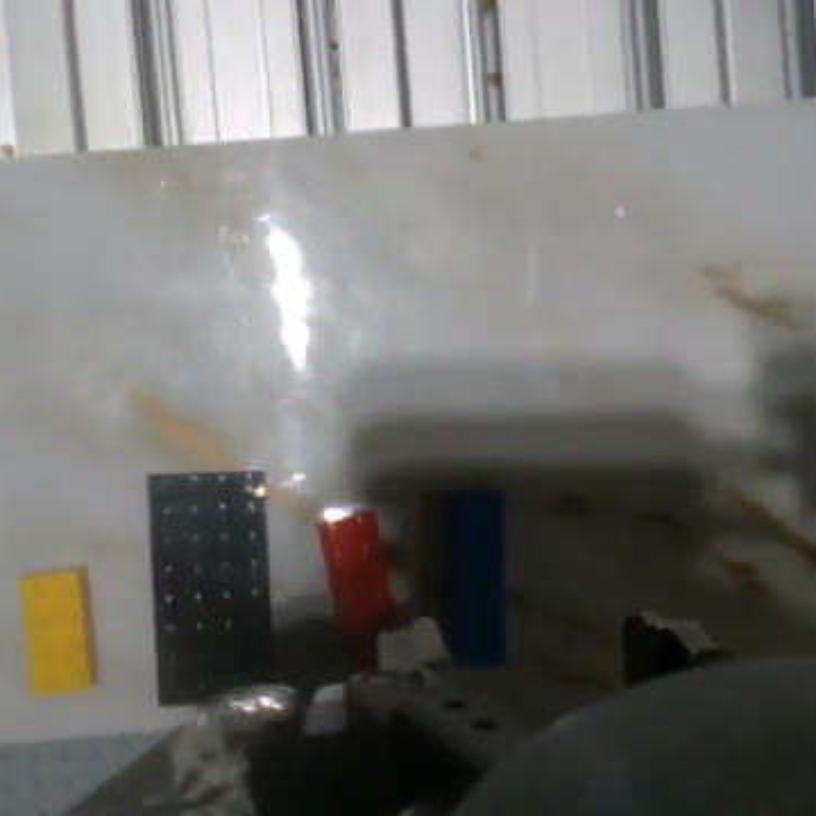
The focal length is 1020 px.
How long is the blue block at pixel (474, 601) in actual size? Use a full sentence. Measured along its longest side, the blue block at pixel (474, 601) is about 4.8 centimetres.
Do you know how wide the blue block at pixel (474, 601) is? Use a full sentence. The physical width of the blue block at pixel (474, 601) comes out to 1.6 centimetres.
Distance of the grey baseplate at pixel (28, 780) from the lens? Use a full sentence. The grey baseplate at pixel (28, 780) appears at a camera distance of 28.5 centimetres.
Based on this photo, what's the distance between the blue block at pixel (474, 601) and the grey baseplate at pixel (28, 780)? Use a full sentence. The actual distance between the blue block at pixel (474, 601) and the grey baseplate at pixel (28, 780) is close to 13.3 centimetres.
